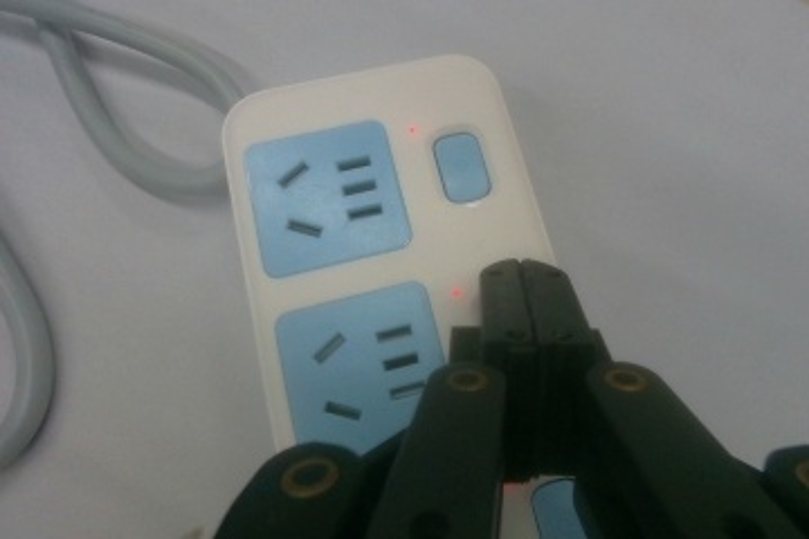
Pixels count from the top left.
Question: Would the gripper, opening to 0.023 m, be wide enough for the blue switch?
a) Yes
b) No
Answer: a

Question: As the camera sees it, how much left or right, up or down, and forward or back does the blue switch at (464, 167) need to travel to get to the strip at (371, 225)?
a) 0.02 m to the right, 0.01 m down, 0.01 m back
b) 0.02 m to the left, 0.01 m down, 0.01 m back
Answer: b

